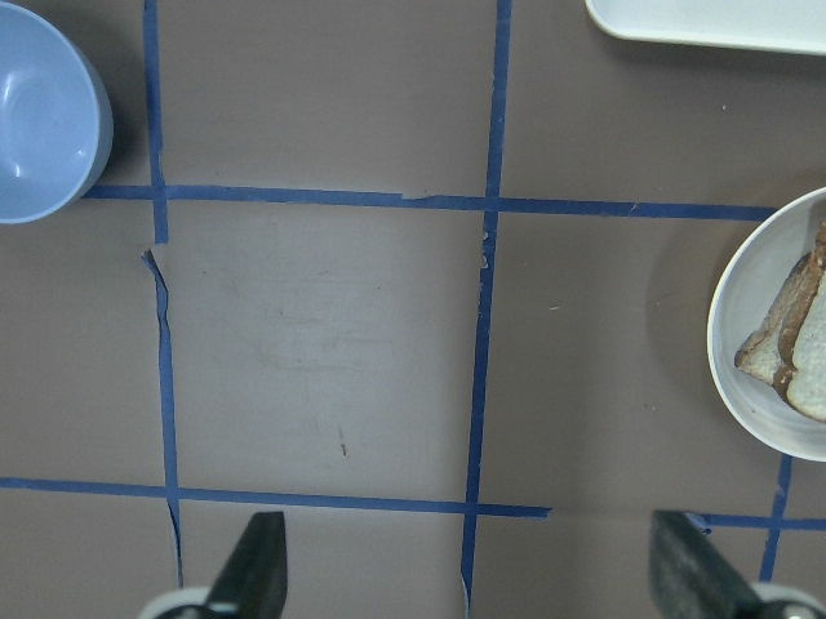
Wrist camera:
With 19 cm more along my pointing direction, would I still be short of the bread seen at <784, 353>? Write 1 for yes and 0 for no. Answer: 1
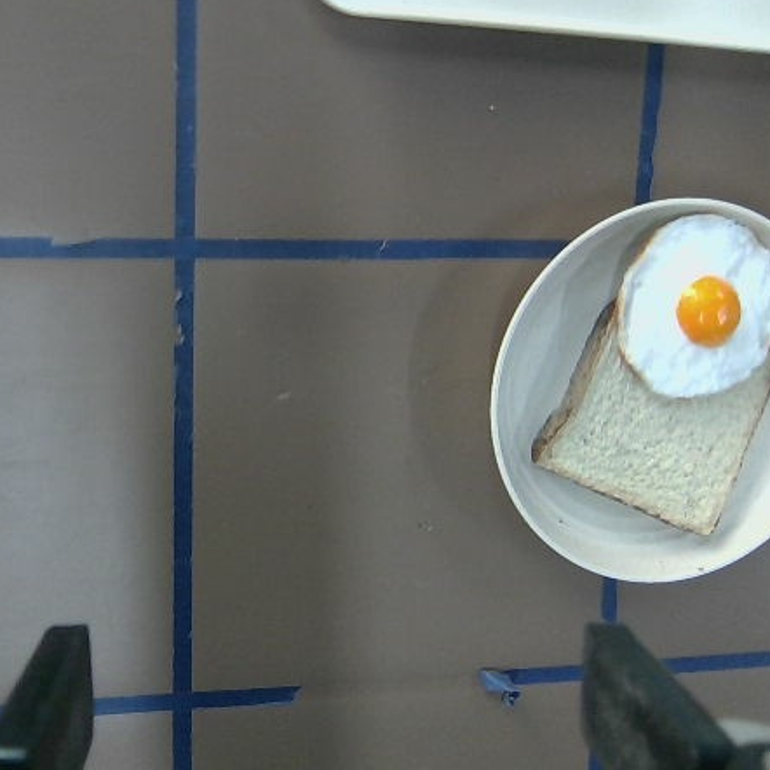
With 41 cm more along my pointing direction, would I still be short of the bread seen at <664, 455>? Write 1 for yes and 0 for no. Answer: 0
